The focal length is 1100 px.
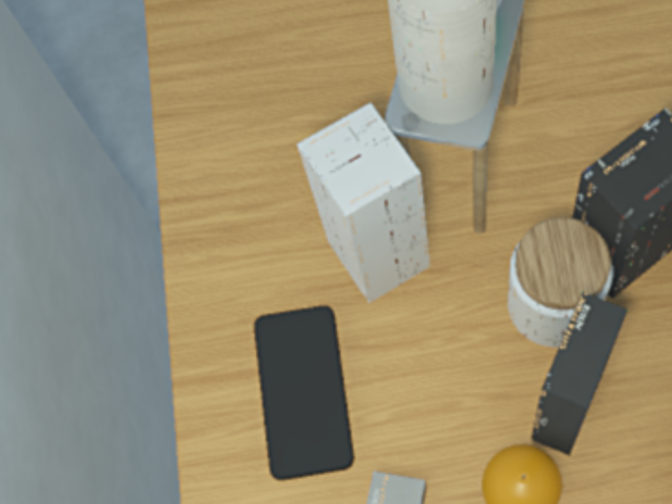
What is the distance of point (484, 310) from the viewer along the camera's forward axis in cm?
101.3

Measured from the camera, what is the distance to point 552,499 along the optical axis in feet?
2.92

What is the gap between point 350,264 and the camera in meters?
0.99

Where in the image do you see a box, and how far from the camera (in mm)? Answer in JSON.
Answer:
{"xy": [645, 195], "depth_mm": 862}

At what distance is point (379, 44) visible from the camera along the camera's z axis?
1.14 m

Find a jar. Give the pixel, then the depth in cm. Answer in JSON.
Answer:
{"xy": [555, 277], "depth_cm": 90.2}

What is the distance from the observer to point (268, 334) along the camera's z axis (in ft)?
3.35

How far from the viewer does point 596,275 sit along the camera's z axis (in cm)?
89.8
